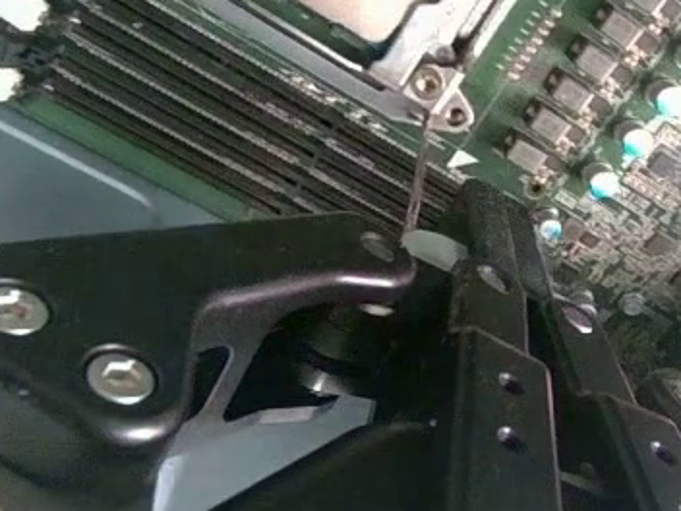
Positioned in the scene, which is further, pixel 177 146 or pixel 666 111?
pixel 177 146

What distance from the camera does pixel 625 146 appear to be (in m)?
0.205

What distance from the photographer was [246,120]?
0.218 m

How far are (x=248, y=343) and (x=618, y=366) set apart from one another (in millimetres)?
55

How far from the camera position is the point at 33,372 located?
6.9 cm

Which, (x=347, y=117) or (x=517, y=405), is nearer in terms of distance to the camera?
(x=517, y=405)

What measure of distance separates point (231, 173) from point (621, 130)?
0.367ft

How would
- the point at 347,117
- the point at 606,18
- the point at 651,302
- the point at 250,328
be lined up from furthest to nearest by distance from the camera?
the point at 651,302 → the point at 347,117 → the point at 606,18 → the point at 250,328

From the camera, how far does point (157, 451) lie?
7.0 cm

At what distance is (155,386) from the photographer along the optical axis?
0.073m

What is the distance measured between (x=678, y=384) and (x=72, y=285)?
0.086 m

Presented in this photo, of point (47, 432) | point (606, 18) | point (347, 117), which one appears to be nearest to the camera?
point (47, 432)

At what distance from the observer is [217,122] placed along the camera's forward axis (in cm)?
22.0

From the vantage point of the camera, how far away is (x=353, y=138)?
0.719ft

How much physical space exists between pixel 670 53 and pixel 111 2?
0.486 feet

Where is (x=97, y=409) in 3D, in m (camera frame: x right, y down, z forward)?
(-0.021, 0.013, 0.068)

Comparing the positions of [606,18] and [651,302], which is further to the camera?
[651,302]

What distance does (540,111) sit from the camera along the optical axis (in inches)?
8.06

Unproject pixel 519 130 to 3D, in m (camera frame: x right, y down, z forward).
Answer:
(0.051, -0.036, 0.214)

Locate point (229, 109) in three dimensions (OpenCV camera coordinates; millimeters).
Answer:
(-30, -40, 217)

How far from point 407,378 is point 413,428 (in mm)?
23

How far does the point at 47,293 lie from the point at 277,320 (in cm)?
2.9

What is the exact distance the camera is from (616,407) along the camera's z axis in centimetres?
9.4
